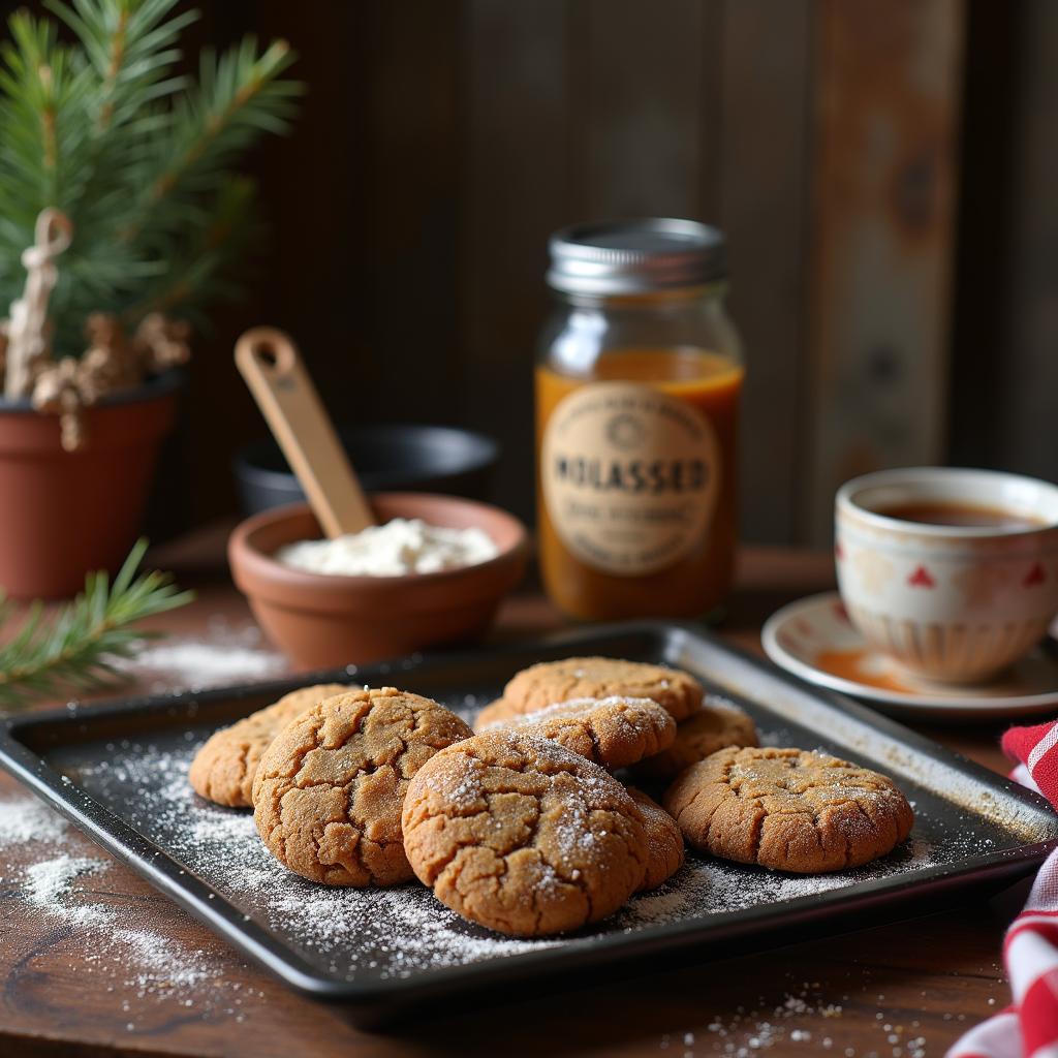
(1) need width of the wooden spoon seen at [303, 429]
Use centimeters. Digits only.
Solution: 2
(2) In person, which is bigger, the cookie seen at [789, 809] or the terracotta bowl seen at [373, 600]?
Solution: terracotta bowl
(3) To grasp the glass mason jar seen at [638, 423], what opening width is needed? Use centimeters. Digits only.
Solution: 8
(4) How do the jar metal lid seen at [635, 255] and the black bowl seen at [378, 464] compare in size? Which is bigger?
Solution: black bowl
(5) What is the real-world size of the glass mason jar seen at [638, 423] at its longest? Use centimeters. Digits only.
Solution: 16
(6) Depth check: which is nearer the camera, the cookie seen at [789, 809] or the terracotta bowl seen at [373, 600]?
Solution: cookie
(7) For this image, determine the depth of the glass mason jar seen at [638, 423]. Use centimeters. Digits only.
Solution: 90
